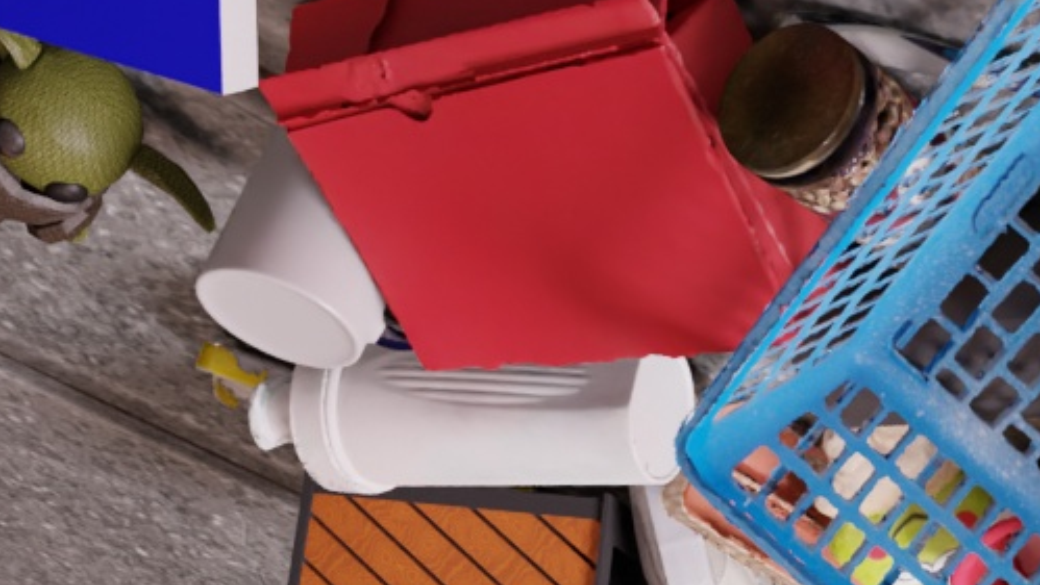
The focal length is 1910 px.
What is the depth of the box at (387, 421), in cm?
112.6
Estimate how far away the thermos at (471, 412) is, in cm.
98.1
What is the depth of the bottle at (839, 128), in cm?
68.5
